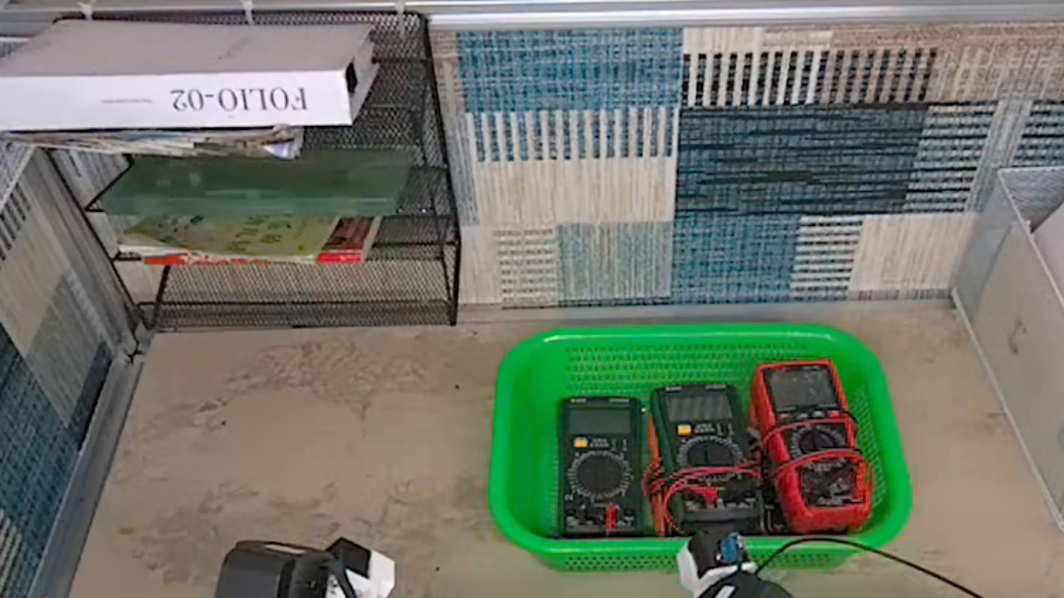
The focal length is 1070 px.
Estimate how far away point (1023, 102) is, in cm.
107.5
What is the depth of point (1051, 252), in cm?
107.7
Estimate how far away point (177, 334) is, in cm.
125.0
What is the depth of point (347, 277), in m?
1.21
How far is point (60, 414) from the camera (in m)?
1.14
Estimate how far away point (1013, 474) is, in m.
1.09
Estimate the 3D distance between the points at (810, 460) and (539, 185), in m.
0.42
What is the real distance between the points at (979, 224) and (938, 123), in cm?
13.7
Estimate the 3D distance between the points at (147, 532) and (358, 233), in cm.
35.9
